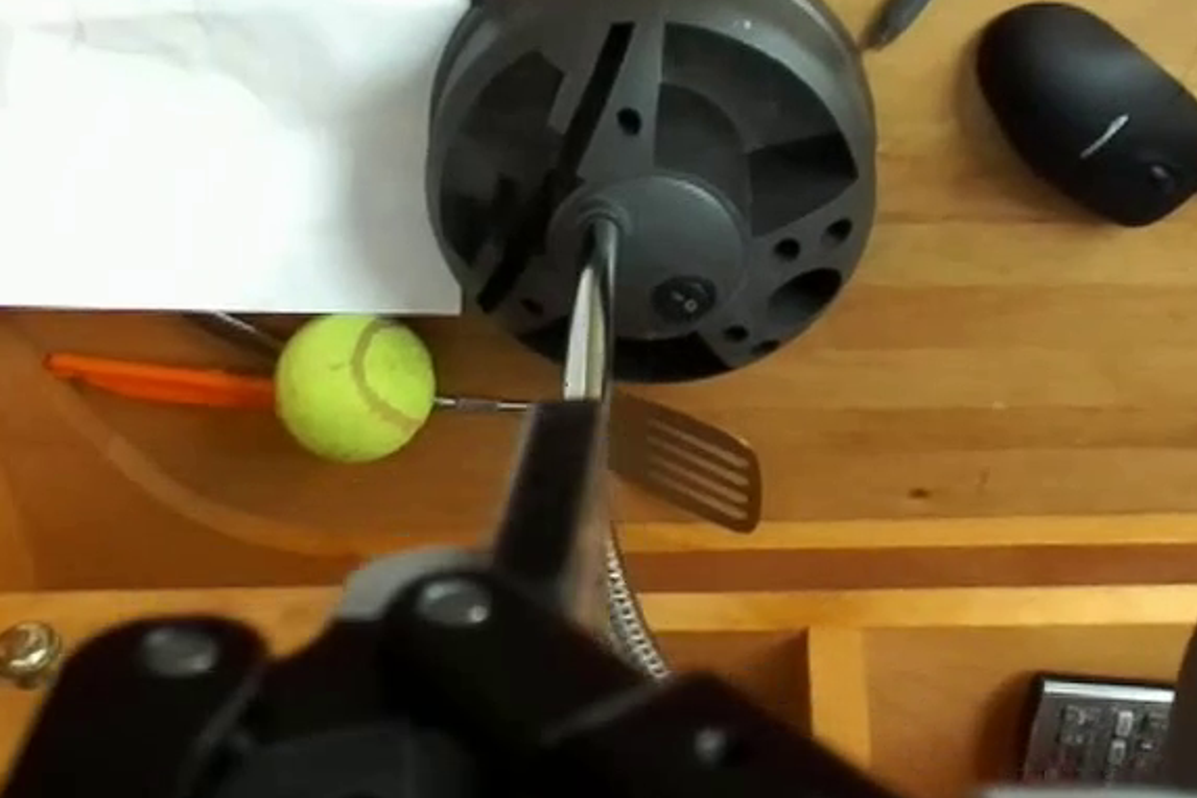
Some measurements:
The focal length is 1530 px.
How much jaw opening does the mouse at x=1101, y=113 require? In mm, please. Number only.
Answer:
59
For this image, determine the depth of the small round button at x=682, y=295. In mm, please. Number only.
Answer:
532
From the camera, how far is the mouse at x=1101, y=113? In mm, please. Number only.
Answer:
565
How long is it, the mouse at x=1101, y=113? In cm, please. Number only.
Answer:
10.3
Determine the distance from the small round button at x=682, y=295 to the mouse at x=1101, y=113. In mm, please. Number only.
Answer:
171
